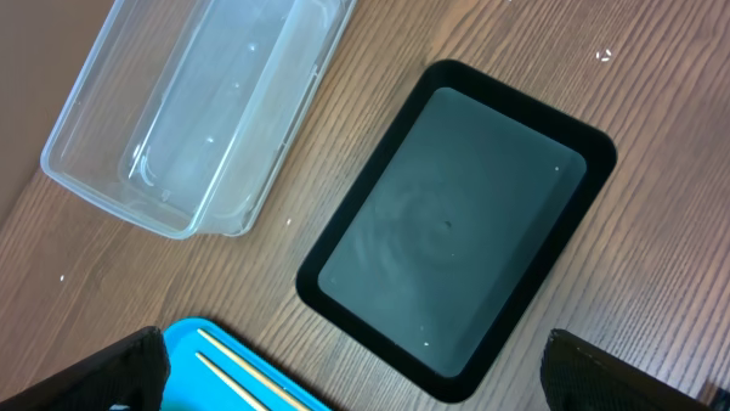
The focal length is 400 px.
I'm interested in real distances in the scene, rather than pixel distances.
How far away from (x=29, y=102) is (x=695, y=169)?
70.5 cm

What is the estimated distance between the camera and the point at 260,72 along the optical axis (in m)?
0.448

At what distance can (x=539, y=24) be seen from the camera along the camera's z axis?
403 mm

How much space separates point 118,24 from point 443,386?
472 mm

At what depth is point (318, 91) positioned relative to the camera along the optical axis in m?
0.436

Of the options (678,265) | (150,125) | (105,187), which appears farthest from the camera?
(150,125)

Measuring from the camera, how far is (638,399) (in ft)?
0.214

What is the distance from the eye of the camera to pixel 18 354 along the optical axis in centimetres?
45.8

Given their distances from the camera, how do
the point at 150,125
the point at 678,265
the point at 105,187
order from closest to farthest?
the point at 678,265 < the point at 105,187 < the point at 150,125

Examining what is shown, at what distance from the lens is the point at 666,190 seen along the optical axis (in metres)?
0.362

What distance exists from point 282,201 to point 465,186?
192 mm

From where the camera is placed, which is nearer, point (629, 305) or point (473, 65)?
point (629, 305)

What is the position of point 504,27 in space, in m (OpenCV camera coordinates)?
(0.144, -0.184, 0.409)

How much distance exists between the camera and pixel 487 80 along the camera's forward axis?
0.368 meters

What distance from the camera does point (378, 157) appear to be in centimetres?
40.8

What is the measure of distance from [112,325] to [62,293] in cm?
8.1

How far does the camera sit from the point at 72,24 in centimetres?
45.0

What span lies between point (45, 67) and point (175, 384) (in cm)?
39.5

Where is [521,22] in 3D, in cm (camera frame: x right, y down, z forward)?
(16.1, -18.8, 40.7)

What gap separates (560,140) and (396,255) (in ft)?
0.628

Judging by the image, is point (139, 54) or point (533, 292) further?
point (139, 54)

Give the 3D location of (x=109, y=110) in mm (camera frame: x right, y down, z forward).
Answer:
(-273, -102, 409)

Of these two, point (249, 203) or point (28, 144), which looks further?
point (28, 144)
